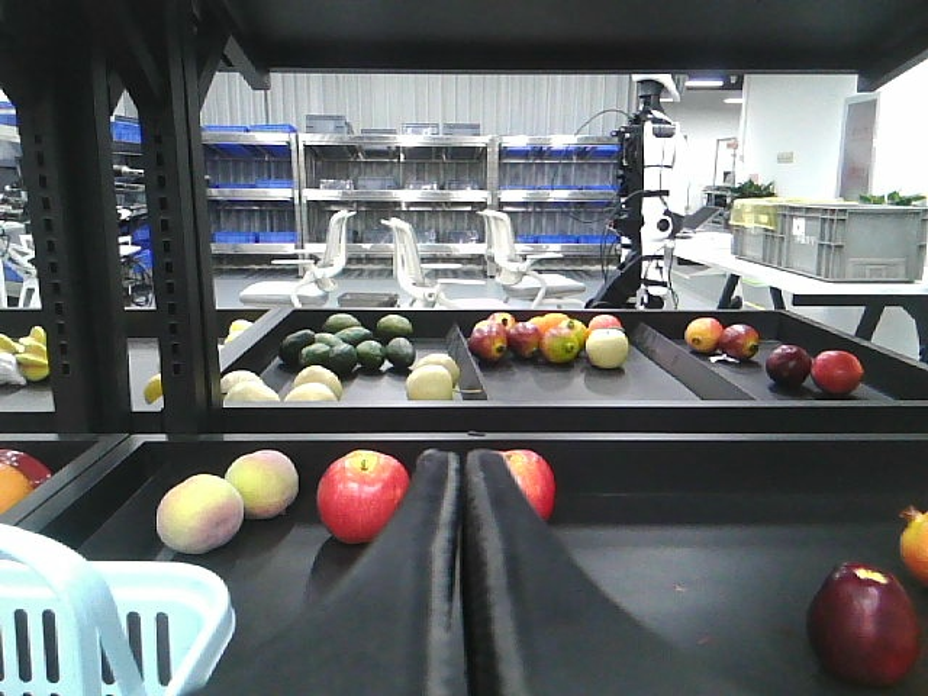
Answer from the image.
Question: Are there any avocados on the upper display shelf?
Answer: Yes, there are.

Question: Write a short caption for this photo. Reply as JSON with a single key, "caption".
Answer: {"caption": "A gripper reaching toward fruit on black display shelves in a workshop"}

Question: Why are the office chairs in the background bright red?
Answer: They aren't red; they're white.

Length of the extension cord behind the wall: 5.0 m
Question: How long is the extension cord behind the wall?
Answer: The extension cord is 5.0 m long.

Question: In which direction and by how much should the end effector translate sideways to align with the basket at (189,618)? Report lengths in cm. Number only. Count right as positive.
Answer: -14.9

